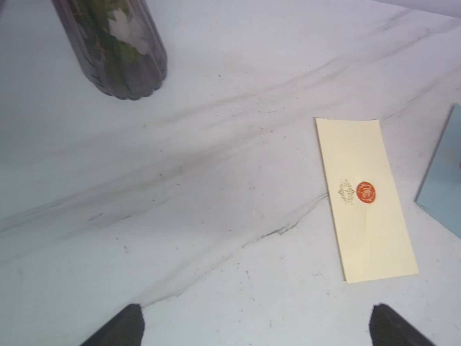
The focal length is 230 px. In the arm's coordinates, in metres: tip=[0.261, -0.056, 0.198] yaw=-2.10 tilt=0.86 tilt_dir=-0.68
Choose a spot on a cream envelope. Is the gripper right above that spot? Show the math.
Cream envelope: at (376, 251)
Going straight down, the gripper lands at: (232, 296)
Gap right in the image ≈ 0.190 m
Gap up in the image ≈ 0.050 m
Image right, in the arm's axes = (cos(yaw), sin(yaw)) = (cos(-2.10), sin(-2.10)) = (-0.505, -0.863)
Image up, in the arm's axes = (-sin(yaw), cos(yaw)) = (0.863, -0.505)
Move = gap right × image right + gap up × image up = 0.190 × (-0.505, -0.863) + 0.050 × (0.863, -0.505) = (-0.053, -0.189) m
Goal = tip + move = (0.261, -0.056) + (-0.053, -0.189) = (0.208, -0.245) m
Distance to move = √((-0.053)² + (-0.189)²) = 0.196 m
Lined up (within 0.02 m)? 0.196 ≥ 0.02, so no
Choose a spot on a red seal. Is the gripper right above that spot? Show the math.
Red seal: at (365, 191)
Going straight down, the gripper lands at: (232, 296)
Gap right in the image ≈ 0.185 m
Gap up in the image ≈ 0.128 m
Image right, in the arm's axes = (cos(yaw), sin(yaw)) = (cos(-2.10), sin(-2.10)) = (-0.505, -0.863)
Image up, in the arm's axes = (-sin(yaw), cos(yaw)) = (0.863, -0.505)
Move = gap right × image right + gap up × image up = 0.185 × (-0.505, -0.863) + 0.128 × (0.863, -0.505) = (0.017, -0.224) m
Goal = tip + move = (0.261, -0.056) + (0.017, -0.224) = (0.278, -0.280) m
Distance to move = √(0.017² + (-0.224)²) = 0.225 m
Lined up (within 0.02 m)? 0.225 ≥ 0.02, so no
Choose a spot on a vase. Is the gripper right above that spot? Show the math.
Vase: at (103, 13)
Going straight down, the gripper lands at: (232, 296)
Gap right in the image ≈ -0.138 m
Gap up in the image ≈ 0.234 m
Image right, in the arm's axes = (cos(yaw), sin(yaw)) = (cos(-2.10), sin(-2.10)) = (-0.505, -0.863)
Image up, in the arm's axes = (-sin(yaw), cos(yaw)) = (0.863, -0.505)
Move = gap right × image right + gap up × image up = -0.138 × (-0.505, -0.863) + 0.234 × (0.863, -0.505) = (0.272, 0.001) m
Goal = tip + move = (0.261, -0.056) + (0.272, 0.001) = (0.533, -0.055) m
Distance to move = √(0.272² + 0.001²) = 0.272 m
Lined up (within 0.02 m)? 0.272 ≥ 0.02, so no
